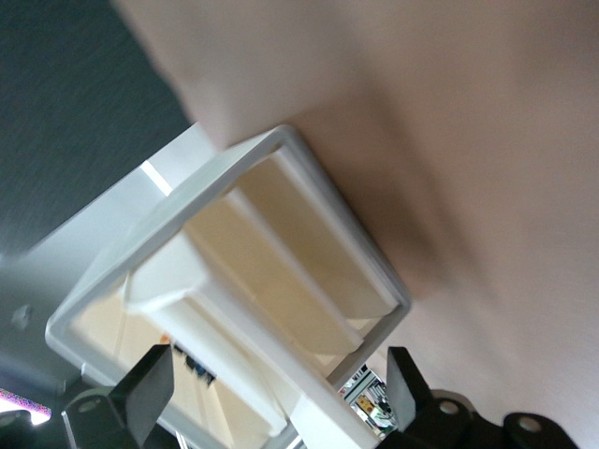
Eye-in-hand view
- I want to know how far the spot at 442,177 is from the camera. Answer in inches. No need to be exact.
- The depth is 9 inches.
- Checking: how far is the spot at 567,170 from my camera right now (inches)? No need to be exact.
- About 6 inches from the camera.
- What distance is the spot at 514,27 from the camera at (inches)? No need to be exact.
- Close to 5 inches.
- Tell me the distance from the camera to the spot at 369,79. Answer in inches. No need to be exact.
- Close to 9 inches.
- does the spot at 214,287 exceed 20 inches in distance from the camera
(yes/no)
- No
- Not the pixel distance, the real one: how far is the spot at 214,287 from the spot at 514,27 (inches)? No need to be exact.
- It's about 8 inches.
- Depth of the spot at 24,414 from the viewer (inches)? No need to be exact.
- The spot at 24,414 sits about 4 inches away.
